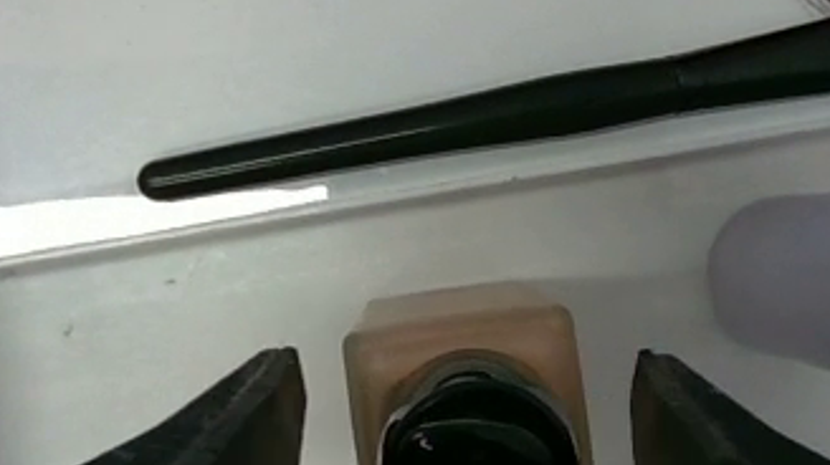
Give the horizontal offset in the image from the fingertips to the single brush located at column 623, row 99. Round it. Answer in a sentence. The side offset from the fingertips to the single brush located at column 623, row 99 works out to 3 centimetres right.
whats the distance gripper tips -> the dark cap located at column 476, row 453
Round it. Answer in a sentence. The separation between the fingertips and the dark cap located at column 476, row 453 measures 5 centimetres.
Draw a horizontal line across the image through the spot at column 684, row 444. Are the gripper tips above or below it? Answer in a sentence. The gripper tips appear above the spot at column 684, row 444 in the image.
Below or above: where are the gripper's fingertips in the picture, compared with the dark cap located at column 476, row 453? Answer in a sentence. The gripper's fingertips appear above the dark cap located at column 476, row 453 in the picture.
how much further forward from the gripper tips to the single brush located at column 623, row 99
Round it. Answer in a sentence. The along-axis distance from the fingertips to the single brush located at column 623, row 99 works out to 6 centimetres.
